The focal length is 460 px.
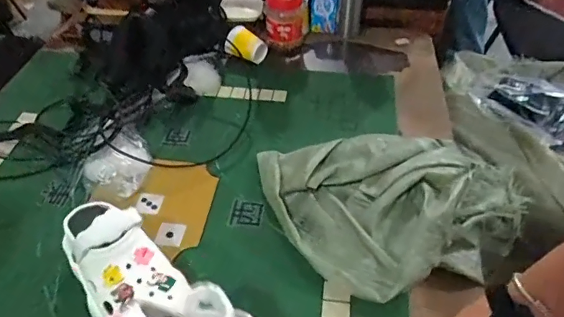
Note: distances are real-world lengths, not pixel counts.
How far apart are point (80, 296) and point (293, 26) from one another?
0.798 meters

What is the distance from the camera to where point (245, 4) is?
1.257 meters

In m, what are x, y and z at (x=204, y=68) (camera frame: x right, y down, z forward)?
(-0.178, -0.209, 1.045)

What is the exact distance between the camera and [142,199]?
0.813m

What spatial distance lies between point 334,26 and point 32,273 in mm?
957

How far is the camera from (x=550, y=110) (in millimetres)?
1131

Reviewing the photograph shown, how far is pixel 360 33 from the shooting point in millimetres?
1276

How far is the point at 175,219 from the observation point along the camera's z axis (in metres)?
0.786

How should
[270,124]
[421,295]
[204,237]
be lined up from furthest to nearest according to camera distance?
[270,124] > [204,237] > [421,295]

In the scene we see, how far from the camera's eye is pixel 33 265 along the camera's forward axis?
0.726 metres

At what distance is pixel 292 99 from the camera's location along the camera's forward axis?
101.8cm

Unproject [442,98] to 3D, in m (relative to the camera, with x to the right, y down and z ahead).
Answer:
(0.399, -0.150, 1.150)

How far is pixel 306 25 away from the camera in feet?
4.058

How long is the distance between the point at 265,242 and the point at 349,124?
1.325ft

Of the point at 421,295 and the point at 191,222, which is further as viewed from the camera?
the point at 191,222

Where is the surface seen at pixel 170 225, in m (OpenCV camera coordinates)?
(-0.191, 0.115, 0.776)

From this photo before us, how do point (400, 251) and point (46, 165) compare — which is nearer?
point (400, 251)

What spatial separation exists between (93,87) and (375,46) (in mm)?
744

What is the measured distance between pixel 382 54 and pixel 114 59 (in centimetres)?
68.1

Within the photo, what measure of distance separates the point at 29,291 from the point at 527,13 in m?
2.232

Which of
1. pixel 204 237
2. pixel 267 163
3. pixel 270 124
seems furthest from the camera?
pixel 270 124

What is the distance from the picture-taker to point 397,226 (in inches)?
29.86

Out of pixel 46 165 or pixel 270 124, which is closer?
pixel 46 165
